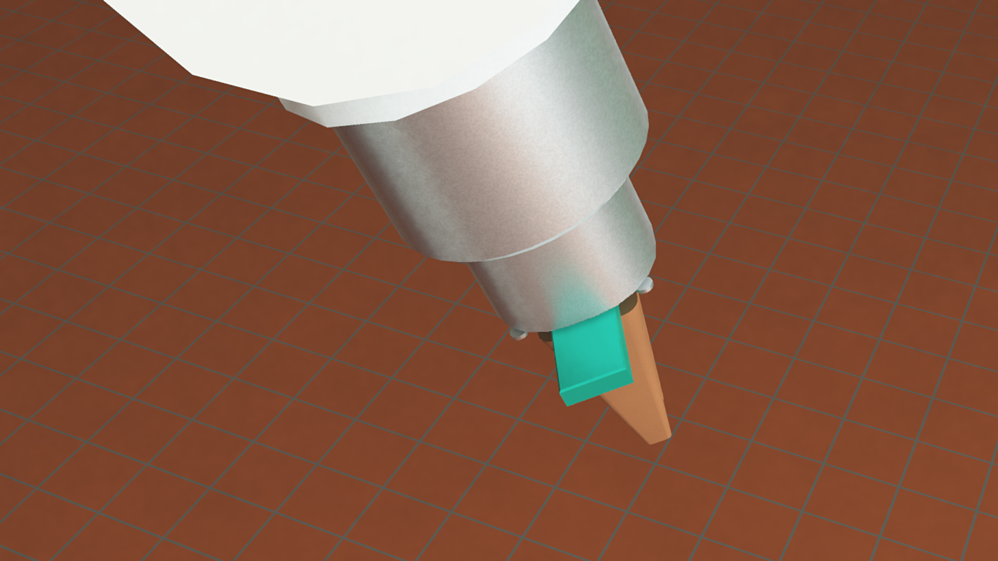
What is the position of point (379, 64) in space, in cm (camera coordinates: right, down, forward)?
(-2.3, -4.2, 28.2)

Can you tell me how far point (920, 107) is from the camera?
52.45 inches

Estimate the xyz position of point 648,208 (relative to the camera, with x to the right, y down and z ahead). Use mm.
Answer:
(122, -59, 1191)

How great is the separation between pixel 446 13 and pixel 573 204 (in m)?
0.074

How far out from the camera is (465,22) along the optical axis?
0.283 metres

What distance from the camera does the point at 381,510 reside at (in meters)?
0.906

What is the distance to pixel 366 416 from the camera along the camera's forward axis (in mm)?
977

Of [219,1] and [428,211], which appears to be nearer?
[219,1]

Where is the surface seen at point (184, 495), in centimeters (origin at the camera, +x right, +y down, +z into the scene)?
(-19.8, 13.5, 91.5)

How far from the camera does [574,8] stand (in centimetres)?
32.6

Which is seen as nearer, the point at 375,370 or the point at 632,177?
the point at 375,370

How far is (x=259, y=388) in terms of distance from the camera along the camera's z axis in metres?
1.001

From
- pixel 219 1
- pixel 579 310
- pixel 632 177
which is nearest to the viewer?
pixel 219 1

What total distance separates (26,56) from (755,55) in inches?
27.76

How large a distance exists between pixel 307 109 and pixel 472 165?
39mm

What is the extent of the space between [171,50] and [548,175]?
99mm

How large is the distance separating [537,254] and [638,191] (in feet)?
2.827

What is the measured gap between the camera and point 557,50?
12.69 inches

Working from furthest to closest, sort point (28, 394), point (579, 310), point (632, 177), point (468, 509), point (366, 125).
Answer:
point (632, 177)
point (28, 394)
point (468, 509)
point (579, 310)
point (366, 125)

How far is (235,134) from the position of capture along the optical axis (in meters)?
1.285

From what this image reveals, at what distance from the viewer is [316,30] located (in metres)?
0.273

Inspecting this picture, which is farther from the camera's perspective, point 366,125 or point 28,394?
point 28,394

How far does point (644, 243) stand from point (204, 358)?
0.700 m
